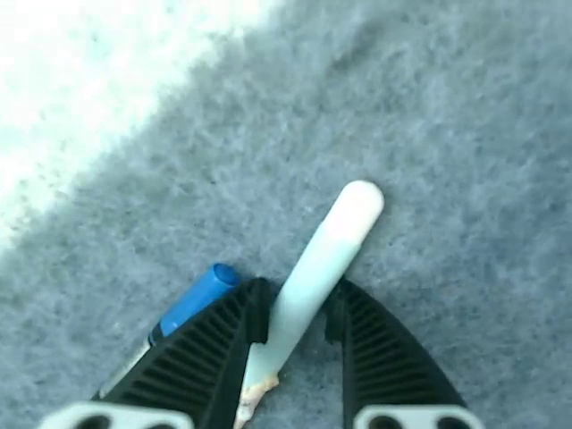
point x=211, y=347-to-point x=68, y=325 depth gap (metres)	0.031
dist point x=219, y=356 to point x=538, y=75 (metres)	0.097
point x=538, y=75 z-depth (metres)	0.093
